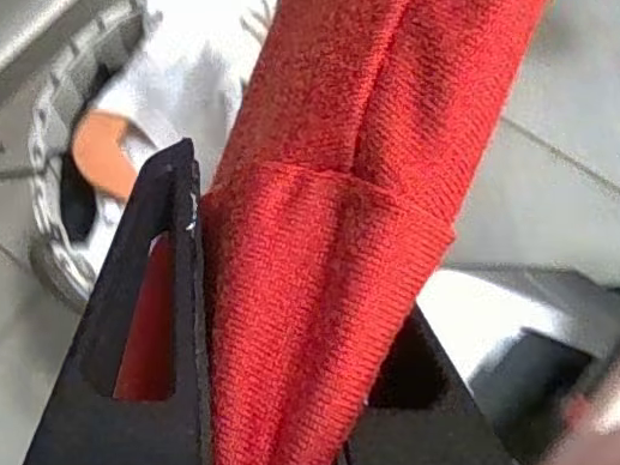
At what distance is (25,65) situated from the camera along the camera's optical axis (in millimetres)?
1068

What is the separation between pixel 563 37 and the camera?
4.008ft

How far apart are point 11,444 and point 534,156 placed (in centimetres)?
79.9

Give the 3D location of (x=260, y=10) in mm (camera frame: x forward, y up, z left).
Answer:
(756, 216, 50)

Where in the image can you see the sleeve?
(335, 305)

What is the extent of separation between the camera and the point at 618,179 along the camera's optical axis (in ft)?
3.776

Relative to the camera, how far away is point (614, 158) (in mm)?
1162

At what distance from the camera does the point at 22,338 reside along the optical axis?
0.974 metres

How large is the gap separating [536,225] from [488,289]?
336 millimetres

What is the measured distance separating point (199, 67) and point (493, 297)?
0.365 metres

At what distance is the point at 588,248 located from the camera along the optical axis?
1.111 metres

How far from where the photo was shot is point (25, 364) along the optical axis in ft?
3.156

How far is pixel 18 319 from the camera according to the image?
38.68 inches

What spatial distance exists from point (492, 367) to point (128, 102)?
0.432 metres

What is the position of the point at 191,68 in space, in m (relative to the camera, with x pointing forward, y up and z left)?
(0.754, 0.161, 0.118)
